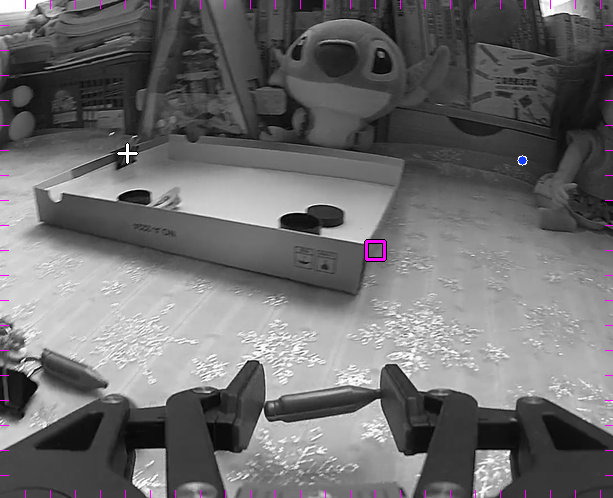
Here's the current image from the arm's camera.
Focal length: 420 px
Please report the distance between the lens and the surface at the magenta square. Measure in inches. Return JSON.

{"value_in": 12.5}

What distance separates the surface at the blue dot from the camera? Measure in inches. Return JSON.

{"value_in": 19.6}

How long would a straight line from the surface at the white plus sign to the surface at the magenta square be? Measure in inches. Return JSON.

{"value_in": 11.9}

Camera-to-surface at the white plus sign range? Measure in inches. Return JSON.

{"value_in": 17.4}

